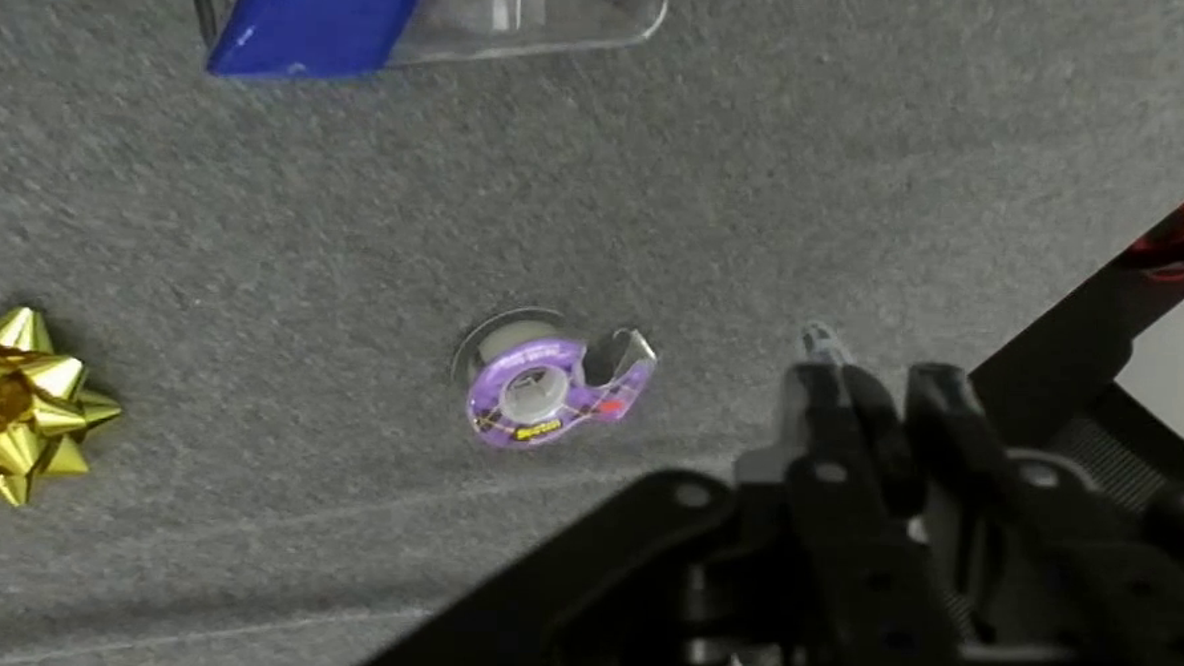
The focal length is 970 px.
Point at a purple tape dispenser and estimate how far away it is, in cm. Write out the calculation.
Pixel: (546, 380)
Edges: (467, 396), (646, 340)
Span in pixels = sqrt((646 - 467)^2 + (396 - 340)^2) = 188 px
Physical span: about 8.3 cm
Depth = focal length * physical span / span in pixels = 970 * 8.3 / 188 = 42.8 cm
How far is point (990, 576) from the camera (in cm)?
12.8
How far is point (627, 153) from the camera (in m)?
0.381
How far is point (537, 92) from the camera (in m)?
0.348
